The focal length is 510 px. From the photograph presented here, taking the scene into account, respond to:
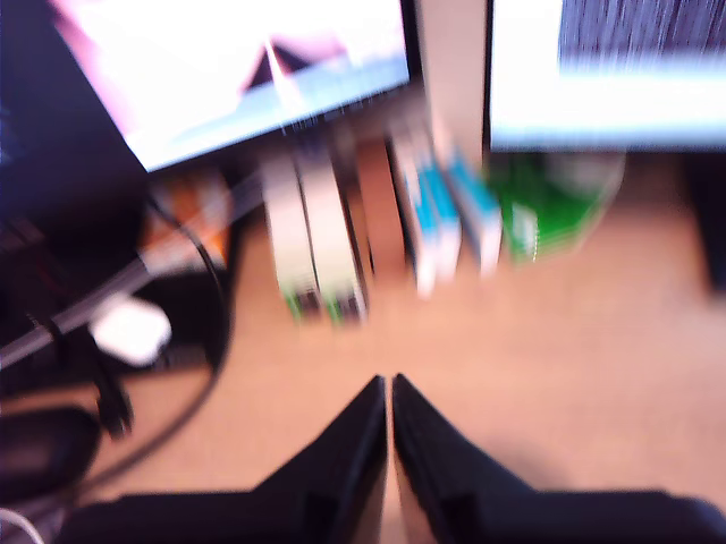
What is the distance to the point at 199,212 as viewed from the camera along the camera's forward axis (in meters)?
0.511

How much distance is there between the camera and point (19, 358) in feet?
1.491

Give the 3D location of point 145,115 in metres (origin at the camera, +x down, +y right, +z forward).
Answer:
(-0.115, -0.157, 0.353)

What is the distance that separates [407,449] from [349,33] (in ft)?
1.118

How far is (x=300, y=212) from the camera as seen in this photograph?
47.6cm

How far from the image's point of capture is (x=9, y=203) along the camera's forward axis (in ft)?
1.210

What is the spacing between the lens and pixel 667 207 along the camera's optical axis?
477mm

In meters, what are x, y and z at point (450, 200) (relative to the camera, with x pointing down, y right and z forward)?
(-0.073, 0.067, 0.455)

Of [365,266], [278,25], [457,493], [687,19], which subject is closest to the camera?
[457,493]

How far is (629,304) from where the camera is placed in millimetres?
422

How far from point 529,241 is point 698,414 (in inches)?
7.35

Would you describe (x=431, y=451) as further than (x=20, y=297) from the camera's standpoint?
No

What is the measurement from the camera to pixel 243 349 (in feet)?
1.482

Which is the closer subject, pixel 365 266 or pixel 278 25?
pixel 278 25

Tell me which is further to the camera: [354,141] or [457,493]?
[354,141]

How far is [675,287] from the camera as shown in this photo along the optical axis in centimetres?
42.5

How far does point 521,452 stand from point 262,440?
193 millimetres

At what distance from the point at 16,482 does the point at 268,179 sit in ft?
1.066

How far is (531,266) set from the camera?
46.0 cm

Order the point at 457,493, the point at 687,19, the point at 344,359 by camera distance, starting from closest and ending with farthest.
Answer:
the point at 457,493
the point at 687,19
the point at 344,359

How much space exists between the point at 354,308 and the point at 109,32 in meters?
0.259

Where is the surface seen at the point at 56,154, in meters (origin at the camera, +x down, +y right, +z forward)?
(-0.088, -0.219, 0.354)

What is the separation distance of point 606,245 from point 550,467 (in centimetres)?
21.2
